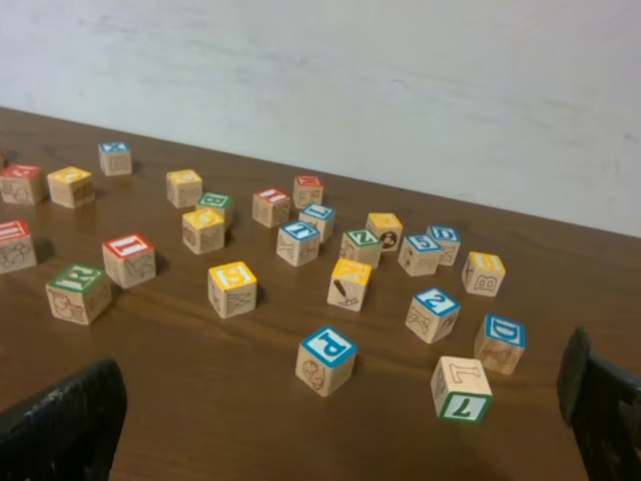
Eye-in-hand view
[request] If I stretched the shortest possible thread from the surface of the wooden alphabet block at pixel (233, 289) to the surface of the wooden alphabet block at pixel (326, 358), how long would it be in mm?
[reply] 69 millimeters
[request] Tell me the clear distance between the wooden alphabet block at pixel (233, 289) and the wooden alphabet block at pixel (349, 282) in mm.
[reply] 63 millimeters
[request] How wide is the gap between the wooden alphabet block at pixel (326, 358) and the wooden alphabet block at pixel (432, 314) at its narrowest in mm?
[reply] 81 millimeters
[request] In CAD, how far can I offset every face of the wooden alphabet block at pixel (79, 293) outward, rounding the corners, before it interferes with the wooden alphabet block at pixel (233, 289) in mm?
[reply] 71 millimeters
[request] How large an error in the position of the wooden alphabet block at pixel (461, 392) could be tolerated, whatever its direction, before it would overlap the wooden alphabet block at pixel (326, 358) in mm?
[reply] 56 millimeters
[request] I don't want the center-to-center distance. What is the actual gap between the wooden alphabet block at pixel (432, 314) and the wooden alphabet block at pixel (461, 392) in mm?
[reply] 47 millimeters
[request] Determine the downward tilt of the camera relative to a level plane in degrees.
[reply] 32°
